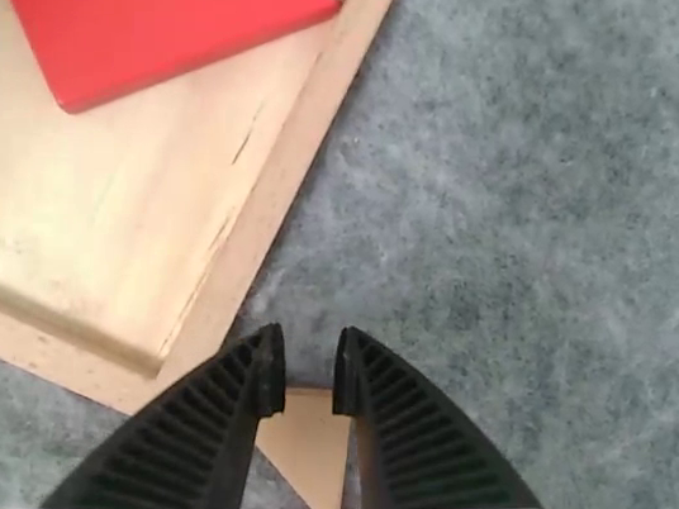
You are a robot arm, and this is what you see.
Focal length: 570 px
- Estimate the distance that separates the wooden tray at (103, 231) and the tan triangle at (308, 437).
Options: 71 mm | 116 mm
- 71 mm
- Estimate the distance that separates the surface at (488, 185) and the red triangle at (141, 15).
Options: 166 mm | 95 mm | 290 mm
- 95 mm
- Estimate the distance that separates the surface at (170, 125) and the surface at (459, 191).
Options: 76 mm | 127 mm
- 76 mm
- Estimate the distance that separates the surface at (340, 193) and the surface at (23, 184).
Options: 113 mm | 76 mm
- 76 mm
